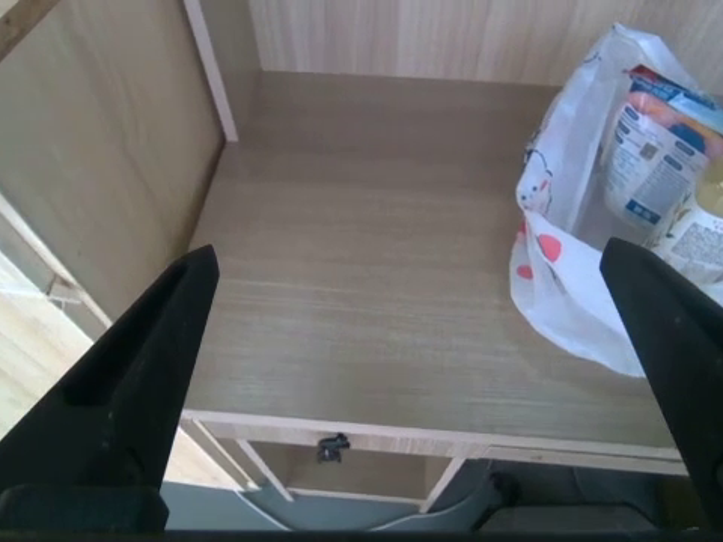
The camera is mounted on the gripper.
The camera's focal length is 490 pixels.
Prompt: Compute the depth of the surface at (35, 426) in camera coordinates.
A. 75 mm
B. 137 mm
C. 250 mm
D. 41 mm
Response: A

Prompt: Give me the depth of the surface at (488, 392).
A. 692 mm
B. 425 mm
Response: B

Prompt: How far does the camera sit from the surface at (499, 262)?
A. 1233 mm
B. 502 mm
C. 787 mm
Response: B

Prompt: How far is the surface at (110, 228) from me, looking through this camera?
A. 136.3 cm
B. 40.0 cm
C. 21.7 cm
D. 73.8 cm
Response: B

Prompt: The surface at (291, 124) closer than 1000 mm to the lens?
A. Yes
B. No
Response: A

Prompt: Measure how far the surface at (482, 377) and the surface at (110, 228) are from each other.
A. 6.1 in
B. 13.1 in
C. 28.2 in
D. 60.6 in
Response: B

